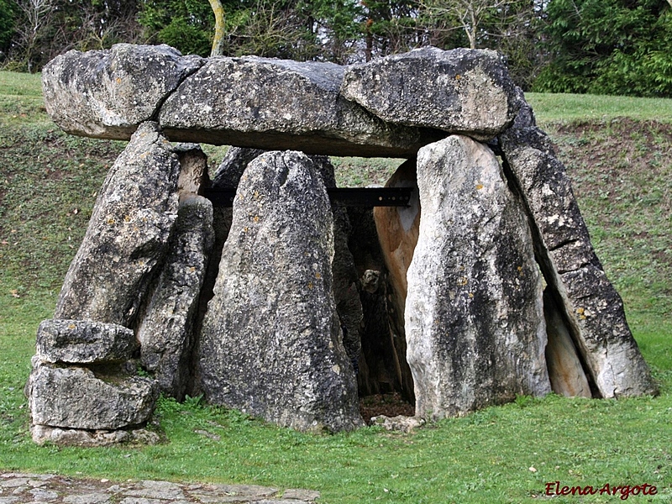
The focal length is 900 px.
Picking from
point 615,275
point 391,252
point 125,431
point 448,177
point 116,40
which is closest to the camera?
point 125,431

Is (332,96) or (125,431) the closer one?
(125,431)

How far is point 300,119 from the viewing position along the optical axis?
37.8 ft

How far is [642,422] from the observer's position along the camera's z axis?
9.95m

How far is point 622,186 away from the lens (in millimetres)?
21875

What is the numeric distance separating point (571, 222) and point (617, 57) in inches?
824

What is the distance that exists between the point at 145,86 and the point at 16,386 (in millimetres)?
4206

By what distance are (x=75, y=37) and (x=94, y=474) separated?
95.6 ft

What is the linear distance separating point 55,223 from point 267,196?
11.1 metres

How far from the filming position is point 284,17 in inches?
1302

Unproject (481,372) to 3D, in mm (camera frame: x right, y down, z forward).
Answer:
(1789, 1480, 10992)

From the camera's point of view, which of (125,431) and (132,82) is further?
(132,82)

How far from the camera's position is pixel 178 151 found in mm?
12414

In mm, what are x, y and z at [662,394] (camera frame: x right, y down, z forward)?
(4214, 1839, 11562)

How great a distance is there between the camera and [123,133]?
1227 cm

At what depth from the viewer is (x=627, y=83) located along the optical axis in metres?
30.2

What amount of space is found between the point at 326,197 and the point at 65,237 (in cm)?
1066

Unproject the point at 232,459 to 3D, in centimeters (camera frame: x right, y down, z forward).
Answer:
(-104, 209, 900)

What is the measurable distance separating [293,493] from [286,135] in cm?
534

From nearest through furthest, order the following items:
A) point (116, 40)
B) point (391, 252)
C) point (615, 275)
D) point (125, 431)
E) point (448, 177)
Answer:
point (125, 431), point (448, 177), point (391, 252), point (615, 275), point (116, 40)

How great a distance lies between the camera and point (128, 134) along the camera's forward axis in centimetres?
1228

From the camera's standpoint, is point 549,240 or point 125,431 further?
point 549,240

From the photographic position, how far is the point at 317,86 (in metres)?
11.5
